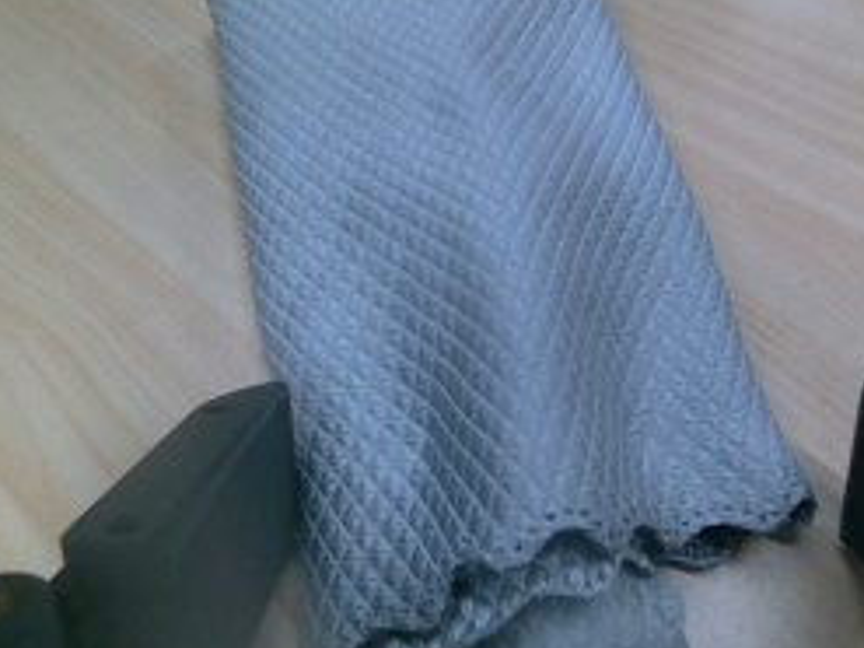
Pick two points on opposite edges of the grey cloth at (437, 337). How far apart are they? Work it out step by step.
Physical size ≈ 6.7 cm
Endpoints: (267, 362), (724, 296)
Apparent size = √((724 − 267)² + (362 − 296)²) = 462 px
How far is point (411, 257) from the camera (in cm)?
10.6
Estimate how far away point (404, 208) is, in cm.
11.0
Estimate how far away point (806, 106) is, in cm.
14.4
